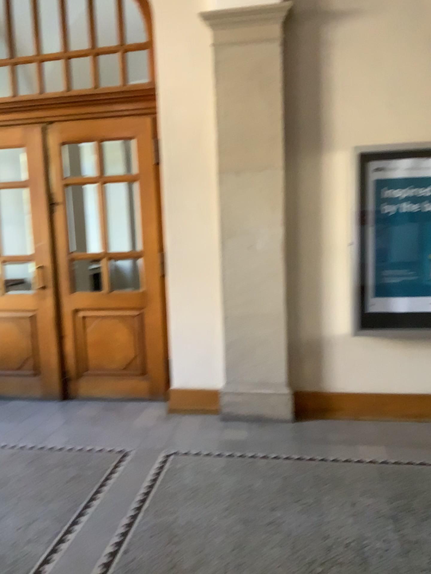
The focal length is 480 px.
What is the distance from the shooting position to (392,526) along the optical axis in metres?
2.58

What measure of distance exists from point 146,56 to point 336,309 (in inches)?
109

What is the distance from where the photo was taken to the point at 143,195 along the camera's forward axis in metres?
4.39

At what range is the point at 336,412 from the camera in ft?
13.3

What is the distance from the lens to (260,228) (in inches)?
154

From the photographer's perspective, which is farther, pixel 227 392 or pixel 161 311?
pixel 161 311

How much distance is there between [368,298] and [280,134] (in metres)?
1.50

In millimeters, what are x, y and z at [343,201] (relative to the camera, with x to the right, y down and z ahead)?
(1005, -616, 3748)

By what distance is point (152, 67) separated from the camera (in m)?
4.20

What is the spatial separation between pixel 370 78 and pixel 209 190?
1524 millimetres

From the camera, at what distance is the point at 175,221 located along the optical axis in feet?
13.5

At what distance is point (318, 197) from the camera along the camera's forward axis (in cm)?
390

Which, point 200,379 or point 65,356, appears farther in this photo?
point 65,356

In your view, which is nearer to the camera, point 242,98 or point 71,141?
point 242,98

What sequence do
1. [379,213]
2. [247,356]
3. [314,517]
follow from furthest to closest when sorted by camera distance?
1. [247,356]
2. [379,213]
3. [314,517]

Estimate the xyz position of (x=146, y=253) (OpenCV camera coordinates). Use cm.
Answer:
(-63, -25, 442)

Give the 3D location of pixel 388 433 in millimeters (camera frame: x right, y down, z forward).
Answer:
(1358, 1190, 3758)

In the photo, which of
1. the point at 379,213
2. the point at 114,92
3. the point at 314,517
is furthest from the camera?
the point at 114,92

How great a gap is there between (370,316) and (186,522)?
6.99ft

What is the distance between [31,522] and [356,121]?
3568mm

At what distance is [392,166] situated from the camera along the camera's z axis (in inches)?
145

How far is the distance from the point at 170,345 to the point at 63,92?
2.49m

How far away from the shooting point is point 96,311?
4562 millimetres
